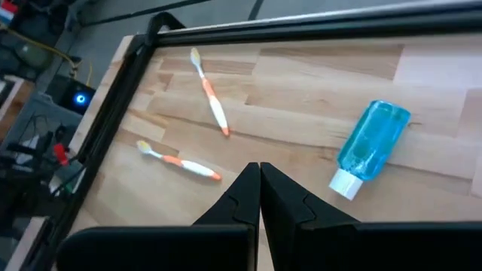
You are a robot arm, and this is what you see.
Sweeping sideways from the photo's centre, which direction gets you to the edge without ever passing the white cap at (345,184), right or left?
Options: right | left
left
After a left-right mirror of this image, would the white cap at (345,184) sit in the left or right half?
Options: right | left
left
